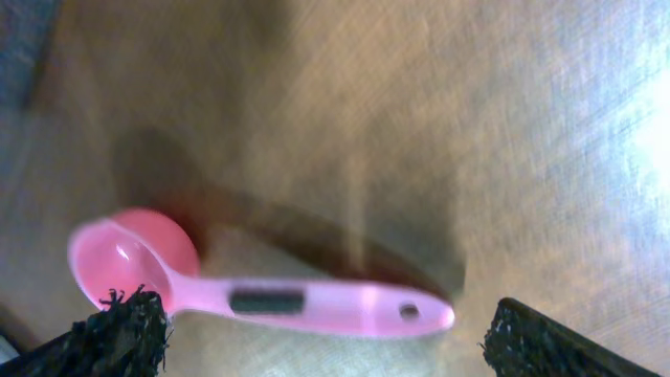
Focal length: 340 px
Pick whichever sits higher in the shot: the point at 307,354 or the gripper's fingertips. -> the gripper's fingertips
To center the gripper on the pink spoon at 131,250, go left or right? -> left
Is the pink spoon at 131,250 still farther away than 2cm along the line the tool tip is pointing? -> yes
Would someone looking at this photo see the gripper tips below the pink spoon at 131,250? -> yes
